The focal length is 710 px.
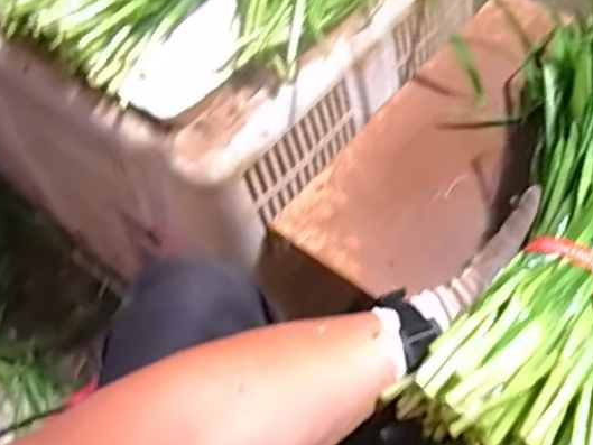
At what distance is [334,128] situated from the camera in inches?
24.50

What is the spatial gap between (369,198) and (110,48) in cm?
24.3

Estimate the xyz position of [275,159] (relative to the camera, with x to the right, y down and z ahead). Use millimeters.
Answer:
(-15, -53, 584)

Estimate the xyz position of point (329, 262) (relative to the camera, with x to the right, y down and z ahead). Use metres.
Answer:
(0.029, 0.031, 0.589)

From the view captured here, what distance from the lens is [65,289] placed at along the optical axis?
0.923 m

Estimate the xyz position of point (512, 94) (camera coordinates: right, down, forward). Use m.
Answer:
(0.209, -0.123, 0.648)

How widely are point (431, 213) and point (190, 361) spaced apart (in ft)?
0.894

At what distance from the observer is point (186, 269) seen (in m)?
0.476

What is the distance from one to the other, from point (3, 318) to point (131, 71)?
0.482m

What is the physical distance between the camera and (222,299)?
48.6cm

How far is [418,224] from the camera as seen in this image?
0.589m

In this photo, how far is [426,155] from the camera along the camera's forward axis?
0.617 metres

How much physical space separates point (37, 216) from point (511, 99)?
2.030ft

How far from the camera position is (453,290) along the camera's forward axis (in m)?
0.489

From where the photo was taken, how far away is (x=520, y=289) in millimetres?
419

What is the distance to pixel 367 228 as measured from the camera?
0.594 meters

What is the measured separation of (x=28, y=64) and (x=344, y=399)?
0.409 m

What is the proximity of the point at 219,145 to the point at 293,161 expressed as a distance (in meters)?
0.076
